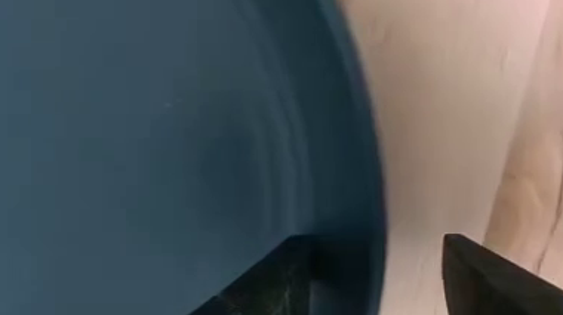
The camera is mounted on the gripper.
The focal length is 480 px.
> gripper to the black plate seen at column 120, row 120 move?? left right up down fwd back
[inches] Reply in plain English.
To get to the black plate: 2.4 in to the left, 1.1 in up and 0.6 in forward.
